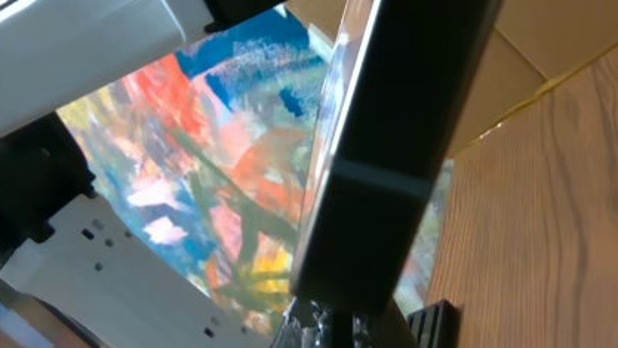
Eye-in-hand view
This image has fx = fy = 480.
[request] Please verify whether the lens is less than 58 cm from pixel [122, 82].
a. Yes
b. No
[reply] b. No
[request] Checking: how far is pixel [565, 153] from my camera right now?
a. 105.2 cm
b. 197.1 cm
c. 369.2 cm
d. 56.2 cm
[reply] d. 56.2 cm
[request] Could you tell me how far apart pixel [122, 82] and pixel [434, 265] really are?
a. 44.6 cm
b. 254.1 cm
c. 142.3 cm
d. 79.7 cm
[reply] d. 79.7 cm
[request] What depth would a depth sensor at the camera report for pixel [590, 91]?
a. 114.5 cm
b. 60.5 cm
[reply] b. 60.5 cm
[request] Depth reading at pixel [193, 310]?
a. 24.3 cm
b. 34.9 cm
[reply] b. 34.9 cm
